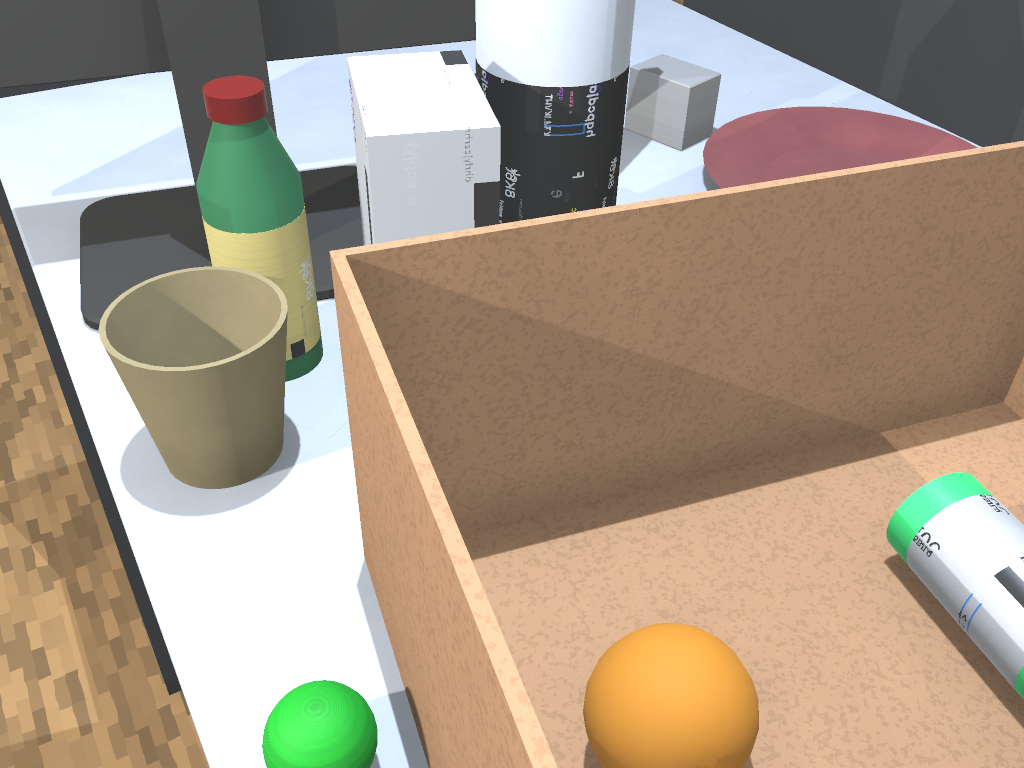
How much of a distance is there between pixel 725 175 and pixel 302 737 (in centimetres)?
55.1

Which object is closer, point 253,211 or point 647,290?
point 647,290

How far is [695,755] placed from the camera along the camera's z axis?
13.09 inches

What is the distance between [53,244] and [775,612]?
54.2 cm

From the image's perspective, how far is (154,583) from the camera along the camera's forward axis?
1.475 feet

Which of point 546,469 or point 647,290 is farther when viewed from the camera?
point 546,469

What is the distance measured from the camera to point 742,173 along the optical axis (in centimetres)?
76.4

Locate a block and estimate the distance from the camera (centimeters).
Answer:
(672, 101), 79.9 centimeters

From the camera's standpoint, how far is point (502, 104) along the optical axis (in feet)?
1.764

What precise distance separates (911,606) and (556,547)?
16.5 cm

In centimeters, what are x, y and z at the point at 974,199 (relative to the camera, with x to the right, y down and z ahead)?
(21.5, -8.6, 45.0)

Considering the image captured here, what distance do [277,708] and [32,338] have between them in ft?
6.585

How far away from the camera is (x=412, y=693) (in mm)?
384

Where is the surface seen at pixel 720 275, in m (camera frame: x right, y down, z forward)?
(0.091, -0.048, 0.425)

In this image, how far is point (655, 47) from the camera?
1007 mm

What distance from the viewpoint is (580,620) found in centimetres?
43.4

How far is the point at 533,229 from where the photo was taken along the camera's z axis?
37.6cm

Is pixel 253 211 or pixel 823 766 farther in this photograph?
pixel 253 211

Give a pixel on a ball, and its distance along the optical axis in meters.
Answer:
[320, 728], 0.348 meters
